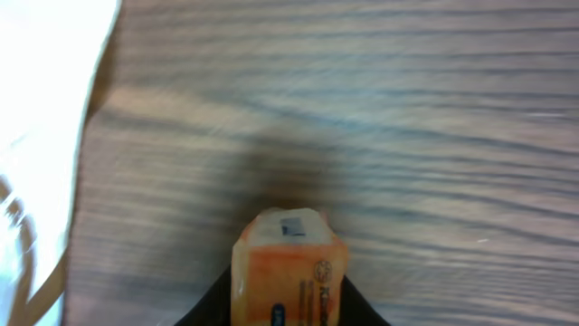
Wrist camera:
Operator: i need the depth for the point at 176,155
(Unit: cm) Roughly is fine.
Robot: ~11cm
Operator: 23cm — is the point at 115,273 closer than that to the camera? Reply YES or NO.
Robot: YES
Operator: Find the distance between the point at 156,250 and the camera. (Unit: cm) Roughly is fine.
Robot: ~11cm
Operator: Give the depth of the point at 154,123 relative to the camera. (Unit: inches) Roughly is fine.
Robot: ~4in
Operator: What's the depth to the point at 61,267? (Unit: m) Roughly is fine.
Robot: ~0.11m
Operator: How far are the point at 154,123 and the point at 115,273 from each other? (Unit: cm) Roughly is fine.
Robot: ~6cm
